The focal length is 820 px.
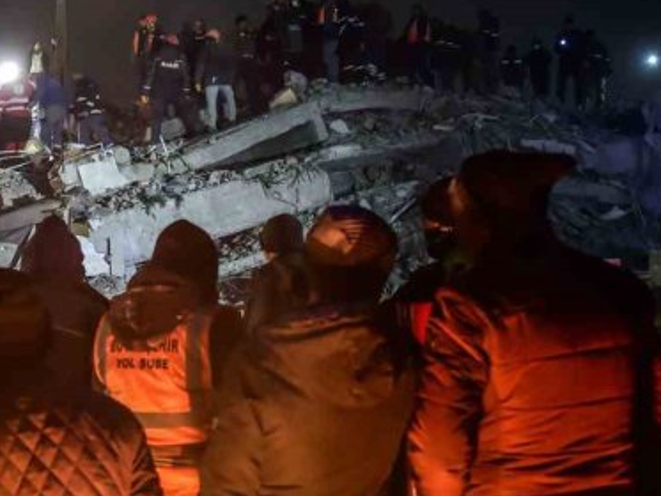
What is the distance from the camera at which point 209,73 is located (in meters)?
16.1

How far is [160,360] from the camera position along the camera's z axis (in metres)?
3.76

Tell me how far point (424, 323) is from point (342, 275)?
2.03 ft

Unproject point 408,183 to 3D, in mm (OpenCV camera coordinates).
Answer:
(1273, -1149, 14530)

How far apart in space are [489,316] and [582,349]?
0.31 m

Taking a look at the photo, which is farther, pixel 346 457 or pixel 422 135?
pixel 422 135

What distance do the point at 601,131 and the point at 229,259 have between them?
28.0ft

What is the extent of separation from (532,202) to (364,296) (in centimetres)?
69

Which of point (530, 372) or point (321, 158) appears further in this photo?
point (321, 158)

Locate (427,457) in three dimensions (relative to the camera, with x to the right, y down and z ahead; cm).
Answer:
(31, 70, 300)

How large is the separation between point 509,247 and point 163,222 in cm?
1090

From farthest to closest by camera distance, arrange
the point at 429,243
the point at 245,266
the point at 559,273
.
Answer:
1. the point at 245,266
2. the point at 429,243
3. the point at 559,273

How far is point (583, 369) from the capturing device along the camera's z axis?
9.64 ft

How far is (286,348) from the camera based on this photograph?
2.98 m

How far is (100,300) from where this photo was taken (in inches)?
197

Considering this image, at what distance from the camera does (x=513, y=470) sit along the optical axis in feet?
9.79

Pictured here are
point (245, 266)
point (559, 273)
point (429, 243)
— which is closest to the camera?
point (559, 273)

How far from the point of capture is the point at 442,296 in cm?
297

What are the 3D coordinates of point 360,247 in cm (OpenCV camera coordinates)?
(10, -1, 318)

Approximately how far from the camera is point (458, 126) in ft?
51.4

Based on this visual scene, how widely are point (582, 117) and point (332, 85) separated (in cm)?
596

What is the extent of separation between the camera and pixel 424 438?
118 inches

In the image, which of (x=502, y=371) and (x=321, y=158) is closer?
(x=502, y=371)
